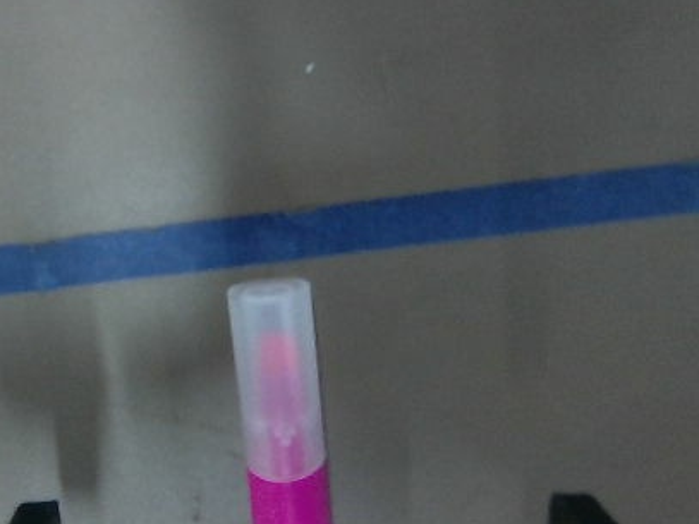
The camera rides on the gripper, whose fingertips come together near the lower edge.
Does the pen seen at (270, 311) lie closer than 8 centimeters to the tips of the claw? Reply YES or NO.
YES

